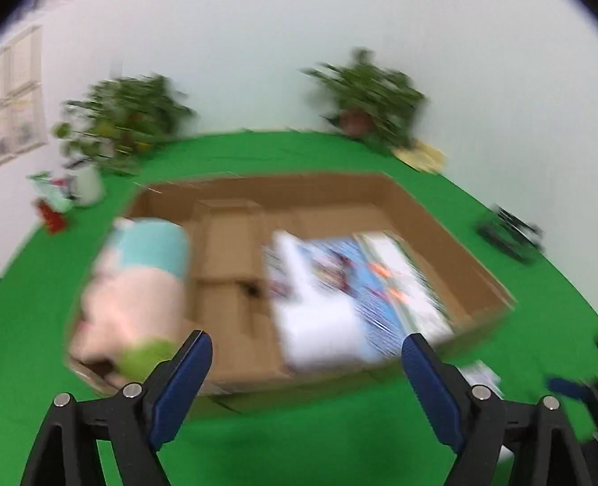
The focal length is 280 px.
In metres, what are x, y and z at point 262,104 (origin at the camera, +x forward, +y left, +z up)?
(1.070, 0.159, 0.597)

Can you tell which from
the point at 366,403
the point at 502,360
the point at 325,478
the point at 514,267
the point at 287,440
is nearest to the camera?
the point at 325,478

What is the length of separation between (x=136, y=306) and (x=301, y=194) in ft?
1.177

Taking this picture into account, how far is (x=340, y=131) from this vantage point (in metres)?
1.169

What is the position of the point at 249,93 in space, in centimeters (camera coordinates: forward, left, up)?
(103.0, 21.4, 63.6)

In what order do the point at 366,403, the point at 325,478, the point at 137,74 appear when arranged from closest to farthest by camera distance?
the point at 325,478, the point at 366,403, the point at 137,74

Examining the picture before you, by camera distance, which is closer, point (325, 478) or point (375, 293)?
point (325, 478)

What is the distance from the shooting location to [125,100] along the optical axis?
0.709 metres

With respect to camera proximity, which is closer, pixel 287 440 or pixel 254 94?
pixel 287 440

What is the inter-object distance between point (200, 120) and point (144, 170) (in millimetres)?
458

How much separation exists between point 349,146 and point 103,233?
851 millimetres

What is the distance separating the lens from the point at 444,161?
821 millimetres

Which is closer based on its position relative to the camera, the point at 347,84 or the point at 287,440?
the point at 287,440

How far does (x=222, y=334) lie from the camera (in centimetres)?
23.4

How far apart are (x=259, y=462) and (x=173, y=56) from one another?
49.94 inches

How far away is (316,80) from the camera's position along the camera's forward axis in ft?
3.446

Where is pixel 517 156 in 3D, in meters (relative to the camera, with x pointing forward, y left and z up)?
(0.513, -0.558, 0.233)

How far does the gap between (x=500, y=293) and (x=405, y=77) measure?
99.3cm

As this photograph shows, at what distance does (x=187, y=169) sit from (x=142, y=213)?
36.4 centimetres

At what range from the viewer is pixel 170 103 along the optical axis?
0.871 metres

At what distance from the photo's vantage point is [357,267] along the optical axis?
0.325 m

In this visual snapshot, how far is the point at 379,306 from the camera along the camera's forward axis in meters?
0.276

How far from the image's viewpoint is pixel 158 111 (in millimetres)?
806
